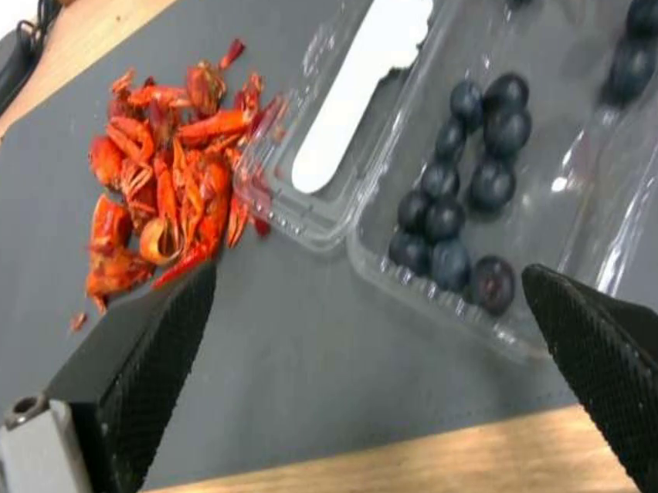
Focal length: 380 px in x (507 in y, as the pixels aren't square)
Operator: does the point at <527, 464> sit closer to the lens than the point at <394, 331> does
Robot: yes
Operator: how far apart the point at <208, 91> and the point at <512, 420>
In cm, please. Digits only.
Robot: 26.7
Operator: From the camera's point of view, is the point at <436, 370> or the point at <208, 91> farther away?
Robot: point at <208, 91>
Operator: The point at <527, 464> and the point at <551, 222>: distance, in cm? Digits only.
Robot: 7.7
Operator: Who's closer to the camera, the point at <512, 420> or the point at <318, 339>?
Robot: point at <512, 420>
Operator: What is the distance between the camera and the point at <551, 222>, in cm? Digits only.
Robot: 16.1
Operator: Give me the direct distance from the point at <394, 331> to the point at <318, 339>. In cm, please. Digits only.
Robot: 4.0
